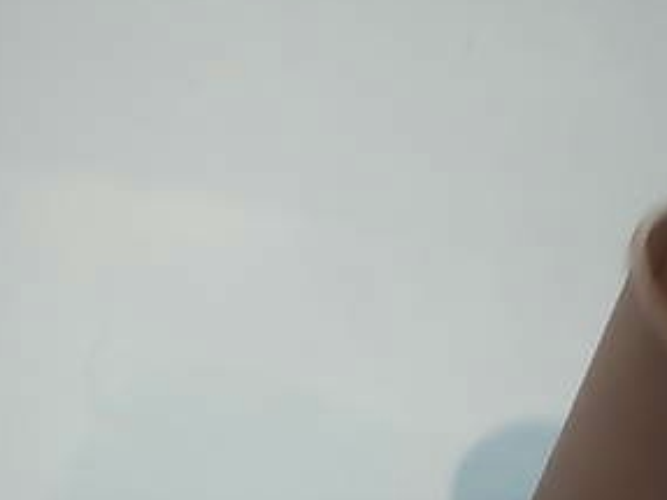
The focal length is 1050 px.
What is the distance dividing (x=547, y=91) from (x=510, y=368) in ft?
0.623

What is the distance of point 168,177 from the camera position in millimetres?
363

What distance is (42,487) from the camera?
0.257m

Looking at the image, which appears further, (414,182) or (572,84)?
(572,84)

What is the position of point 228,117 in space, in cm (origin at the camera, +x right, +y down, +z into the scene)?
(-4.0, -5.1, 40.3)

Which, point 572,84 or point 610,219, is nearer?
point 610,219

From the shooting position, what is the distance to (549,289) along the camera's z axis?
37.5cm

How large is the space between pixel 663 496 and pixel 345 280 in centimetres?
14.0

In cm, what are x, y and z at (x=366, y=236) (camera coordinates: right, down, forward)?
(1.1, -0.5, 37.0)

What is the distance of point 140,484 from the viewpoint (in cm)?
26.6

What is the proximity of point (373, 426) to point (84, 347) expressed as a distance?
0.084m

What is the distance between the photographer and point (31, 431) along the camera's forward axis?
268 mm

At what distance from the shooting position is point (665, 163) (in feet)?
1.530

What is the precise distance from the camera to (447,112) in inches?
17.70

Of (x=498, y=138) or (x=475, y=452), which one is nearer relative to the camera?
(x=475, y=452)

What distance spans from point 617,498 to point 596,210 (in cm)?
19.7

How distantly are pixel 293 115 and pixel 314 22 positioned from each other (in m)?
0.084

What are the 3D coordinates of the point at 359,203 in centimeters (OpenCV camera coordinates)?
(0.9, -1.7, 38.3)

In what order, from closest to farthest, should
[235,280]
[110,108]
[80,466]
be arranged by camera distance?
[80,466] < [235,280] < [110,108]

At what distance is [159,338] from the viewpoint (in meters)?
0.305

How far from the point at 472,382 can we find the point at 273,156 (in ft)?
0.381

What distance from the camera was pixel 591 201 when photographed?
1.401 feet

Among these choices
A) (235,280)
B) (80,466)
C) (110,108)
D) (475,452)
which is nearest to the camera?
(80,466)
